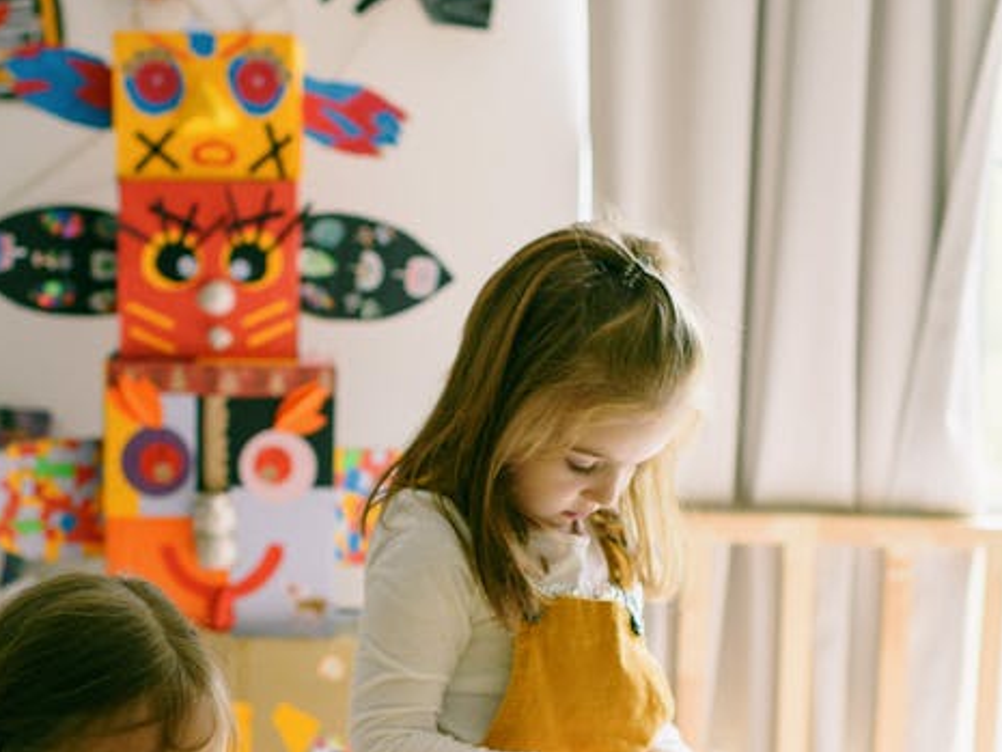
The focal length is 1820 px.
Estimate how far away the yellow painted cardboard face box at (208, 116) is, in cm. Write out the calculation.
Opposite edges: (112, 107), (302, 107)
Physical size ≈ 24.6 cm
Apparent size = 302 − 112 = 190 px
Distance from the camera = focal length × physical size / apparent size = 1820 × 24.6 / 190 = 235.6 cm
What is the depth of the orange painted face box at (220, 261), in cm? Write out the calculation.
Opposite edges: (117, 271), (299, 271)
Physical size ≈ 23.8 cm
Apparent size = 299 − 117 = 182 px
Distance from the camera = focal length × physical size / apparent size = 1820 × 23.8 / 182 = 238.0 cm
